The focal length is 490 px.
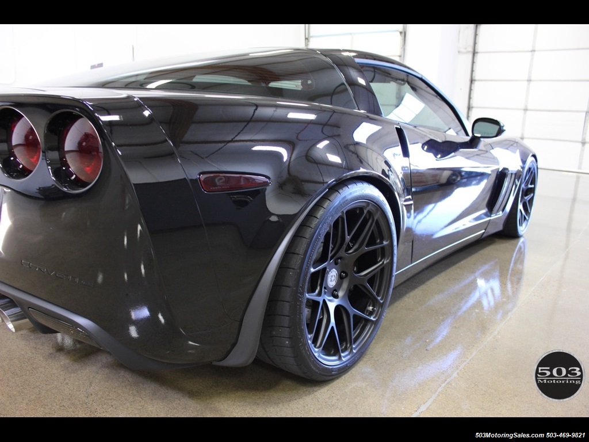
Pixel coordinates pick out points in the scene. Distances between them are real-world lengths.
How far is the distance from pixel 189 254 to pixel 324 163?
1.71ft

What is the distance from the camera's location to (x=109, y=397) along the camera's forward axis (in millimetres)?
1594

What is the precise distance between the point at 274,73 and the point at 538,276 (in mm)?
2045

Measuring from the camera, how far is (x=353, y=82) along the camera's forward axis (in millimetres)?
2014

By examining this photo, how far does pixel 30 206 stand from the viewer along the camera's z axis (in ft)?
4.31

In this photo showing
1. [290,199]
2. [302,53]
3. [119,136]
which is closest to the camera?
[119,136]

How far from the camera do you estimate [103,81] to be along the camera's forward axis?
168cm

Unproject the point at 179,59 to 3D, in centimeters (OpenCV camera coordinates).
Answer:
(-49, -68, 206)

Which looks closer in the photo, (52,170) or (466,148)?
(52,170)

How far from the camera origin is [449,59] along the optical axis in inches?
392

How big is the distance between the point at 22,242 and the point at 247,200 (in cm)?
65

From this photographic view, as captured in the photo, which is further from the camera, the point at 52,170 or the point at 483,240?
the point at 483,240

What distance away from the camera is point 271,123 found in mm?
1424

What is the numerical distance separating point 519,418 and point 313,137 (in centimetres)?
111

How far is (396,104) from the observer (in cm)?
237

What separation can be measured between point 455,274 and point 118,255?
86.3 inches

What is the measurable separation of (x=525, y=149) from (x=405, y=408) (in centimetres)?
251

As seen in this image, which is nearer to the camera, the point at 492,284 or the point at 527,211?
the point at 492,284

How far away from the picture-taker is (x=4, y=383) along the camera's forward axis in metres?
1.66

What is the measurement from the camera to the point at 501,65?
409 inches

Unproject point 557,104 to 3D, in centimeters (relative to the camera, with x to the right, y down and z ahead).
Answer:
(534, -237, 988)

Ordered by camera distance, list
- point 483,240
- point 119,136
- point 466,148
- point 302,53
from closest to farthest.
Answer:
point 119,136
point 302,53
point 466,148
point 483,240

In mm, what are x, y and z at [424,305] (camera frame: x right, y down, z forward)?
(645, 419, 2416)
